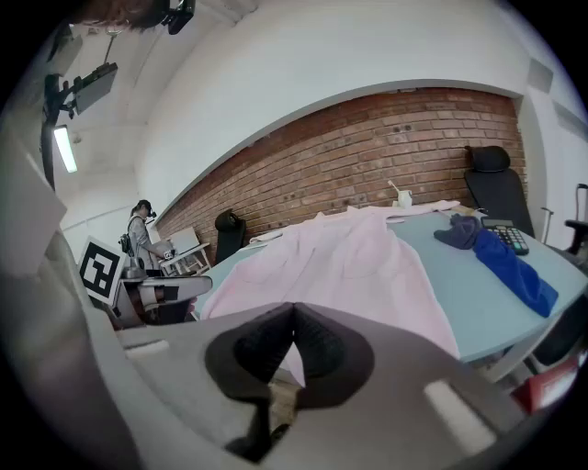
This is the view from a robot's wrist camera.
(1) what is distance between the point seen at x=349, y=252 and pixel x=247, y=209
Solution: It's about 996 millimetres.
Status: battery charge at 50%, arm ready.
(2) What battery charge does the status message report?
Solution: 50%
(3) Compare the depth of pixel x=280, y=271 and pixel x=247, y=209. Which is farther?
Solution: That's pixel x=247, y=209.
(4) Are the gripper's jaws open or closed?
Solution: They look closed
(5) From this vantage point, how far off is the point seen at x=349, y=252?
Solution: Estimated at 356 millimetres.
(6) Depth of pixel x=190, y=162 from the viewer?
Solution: Pixel x=190, y=162 sits about 1084 millimetres away.
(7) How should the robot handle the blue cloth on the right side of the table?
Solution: Pinch a fold of the fabric and lift it slowly so it doesn't drag other items along.
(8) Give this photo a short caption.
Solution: Robot gripper facing a garment on a table
